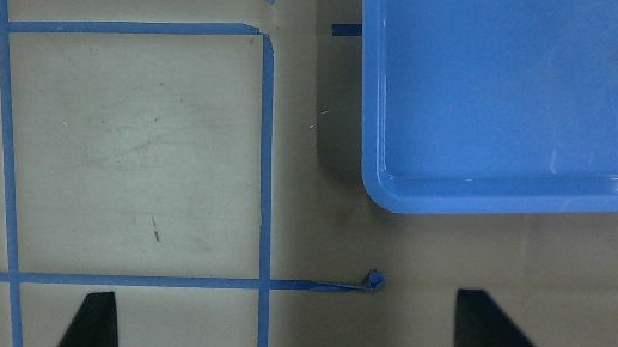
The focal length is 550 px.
**Question:** Along the gripper's pointing direction, how far is the fingertip plane from the blue tray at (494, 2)?
**Answer:** roughly 33.9 centimeters

**Question:** Lining up with the blue tray — what's the left/right and up/down move for the gripper?
**Answer:** right 20.2 centimeters, up 10.3 centimeters

